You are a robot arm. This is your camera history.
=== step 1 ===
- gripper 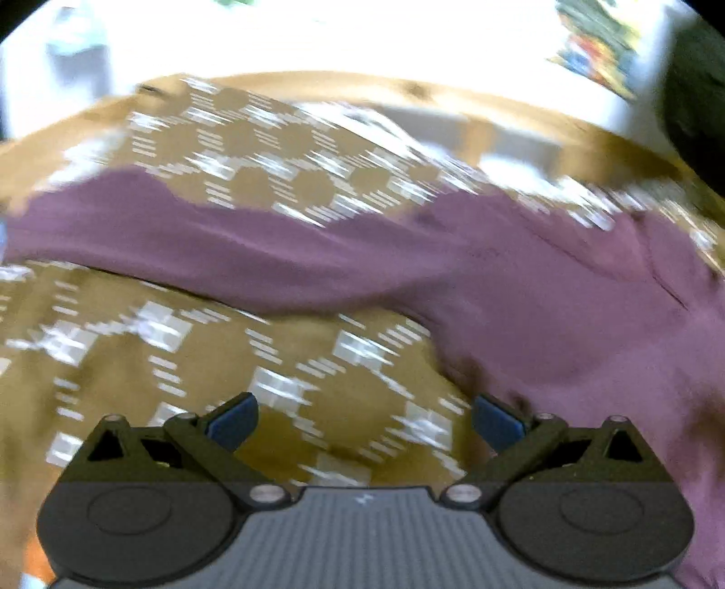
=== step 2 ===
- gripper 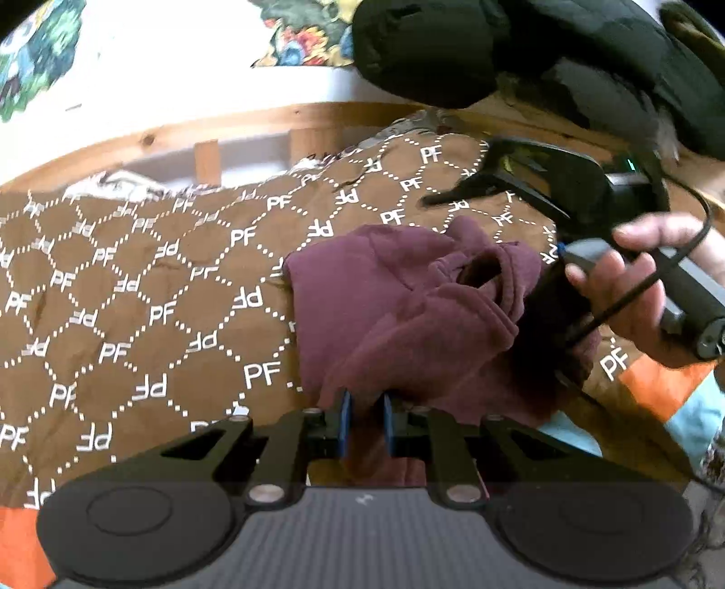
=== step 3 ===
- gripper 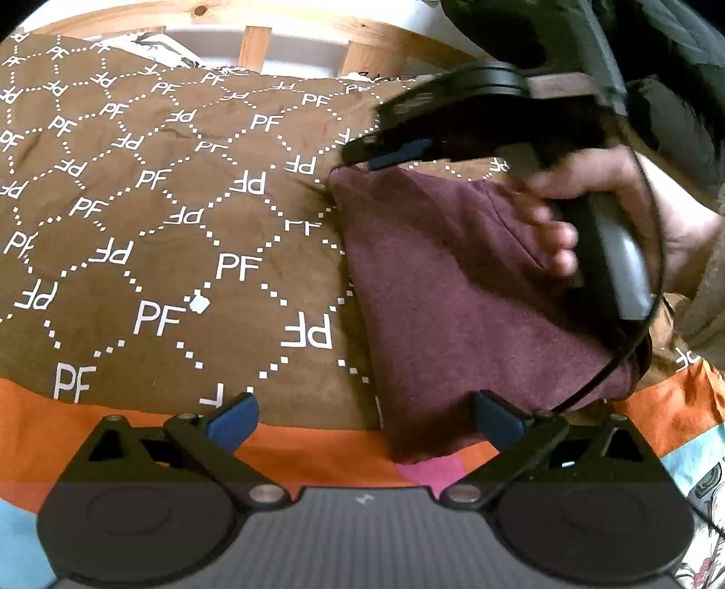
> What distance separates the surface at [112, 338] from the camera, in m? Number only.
0.163
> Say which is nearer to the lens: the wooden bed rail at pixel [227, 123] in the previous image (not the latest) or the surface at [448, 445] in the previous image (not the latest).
surface at [448, 445] in the previous image (not the latest)
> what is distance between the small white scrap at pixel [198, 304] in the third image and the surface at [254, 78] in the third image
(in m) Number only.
0.363
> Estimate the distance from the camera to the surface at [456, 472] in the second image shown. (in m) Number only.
0.067
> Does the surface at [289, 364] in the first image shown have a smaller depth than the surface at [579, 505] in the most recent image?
Nope
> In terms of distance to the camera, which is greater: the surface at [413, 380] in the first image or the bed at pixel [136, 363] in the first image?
surface at [413, 380] in the first image
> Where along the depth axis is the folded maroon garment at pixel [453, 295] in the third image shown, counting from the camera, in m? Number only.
0.215
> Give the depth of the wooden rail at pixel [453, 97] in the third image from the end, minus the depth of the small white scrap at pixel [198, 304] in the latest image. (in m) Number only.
0.231
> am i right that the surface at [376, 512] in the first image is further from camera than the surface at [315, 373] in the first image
Nope
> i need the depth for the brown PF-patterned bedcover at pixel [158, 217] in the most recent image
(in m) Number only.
0.236
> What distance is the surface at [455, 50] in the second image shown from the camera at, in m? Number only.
0.358
